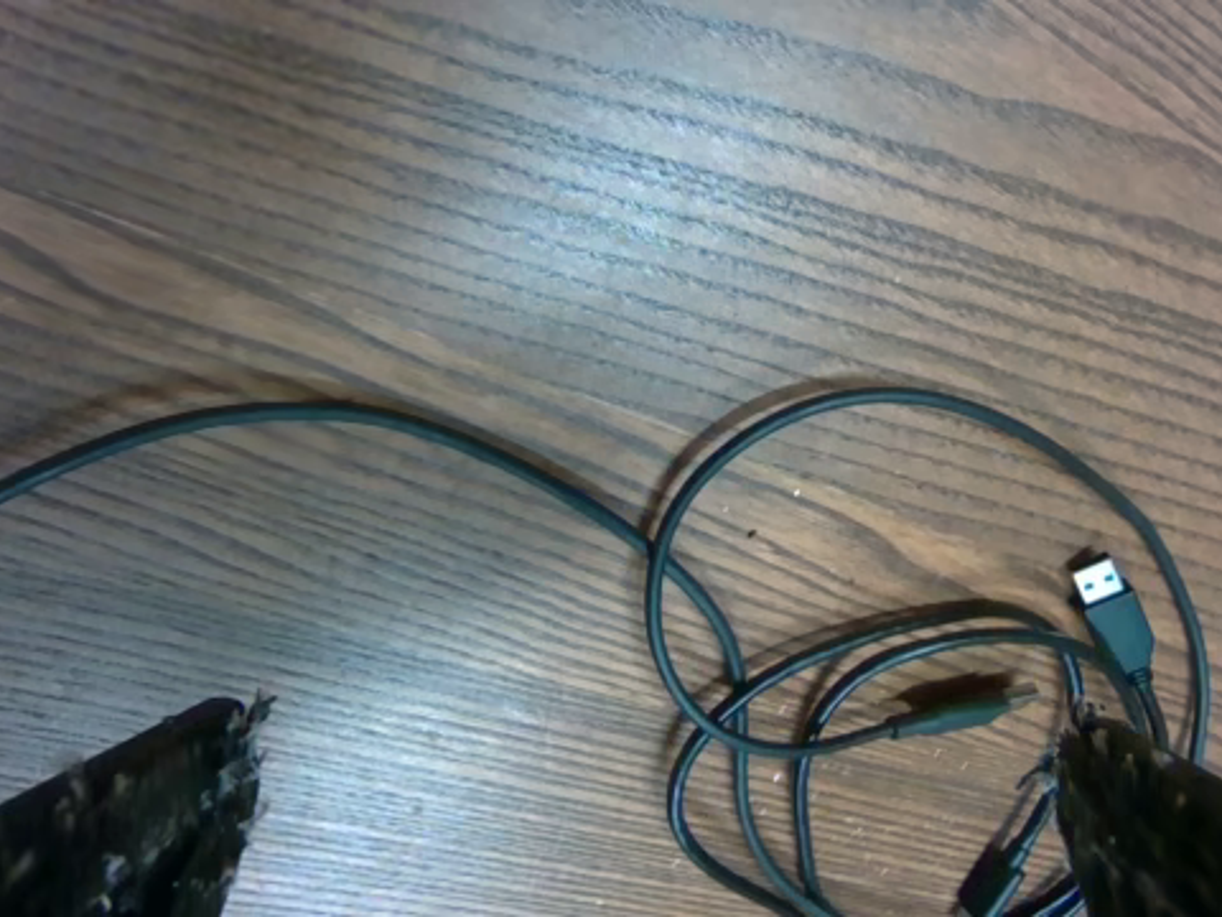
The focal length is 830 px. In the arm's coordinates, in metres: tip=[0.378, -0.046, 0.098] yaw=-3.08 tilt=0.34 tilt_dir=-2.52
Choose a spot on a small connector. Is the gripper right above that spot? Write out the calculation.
Small connector: pixel (1106, 597)
Spot straight below the gripper: (537, 485)
Error right in the image: about 0.167 m
Error up in the image: about -0.047 m
Image right, in the arm's axes = (cos(yaw), sin(yaw)) = (cos(-3.08), sin(-3.08)) = (-0.998, -0.062)
Image up, in the arm's axes = (-sin(yaw), cos(yaw)) = (0.062, -0.998)
Move = error right * image right + error up * image up = 0.167 * (-0.998, -0.062) + (-0.047) * (0.062, -0.998) = (-0.170, 0.037) m
Target = tip + move = (0.378, -0.046) + (-0.170, 0.037) = (0.208, -0.009) m
Distance to move = sqrt((-0.170)^2 + 0.037^2) = 0.174 m
Lined up (within 0.02 m)? 0.174 >= 0.02, so no
